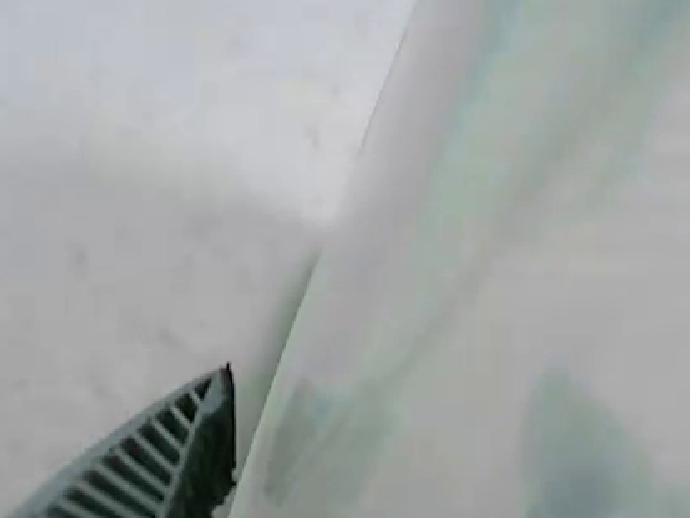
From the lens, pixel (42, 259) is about 21.1 cm away.
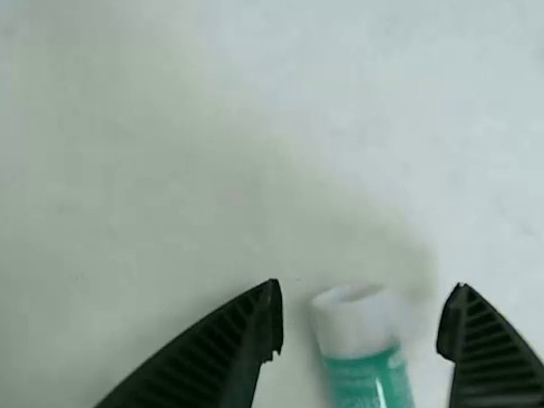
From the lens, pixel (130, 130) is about 14.2 cm away.
